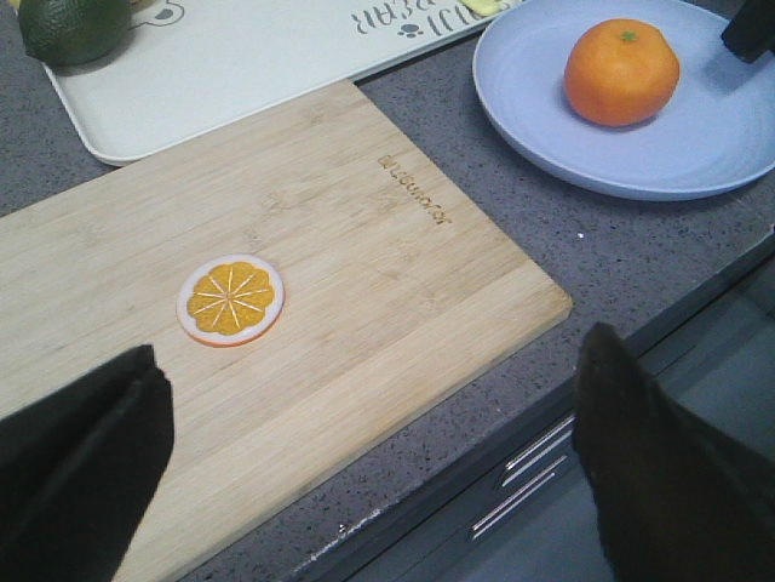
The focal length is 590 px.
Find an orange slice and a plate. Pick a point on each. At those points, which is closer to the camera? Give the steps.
Orange slice: pixel (230, 300), depth ≈ 32.5 cm
Plate: pixel (709, 144), depth ≈ 41.2 cm
Compare the depths: 32.5 < 41.2
Closer to the camera: orange slice
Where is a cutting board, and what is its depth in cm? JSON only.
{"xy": [409, 294], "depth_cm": 33.4}
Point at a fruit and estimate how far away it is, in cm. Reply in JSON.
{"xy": [63, 30], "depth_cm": 42.9}
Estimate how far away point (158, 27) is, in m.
0.501
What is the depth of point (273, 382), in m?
0.302
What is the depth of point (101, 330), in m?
0.317
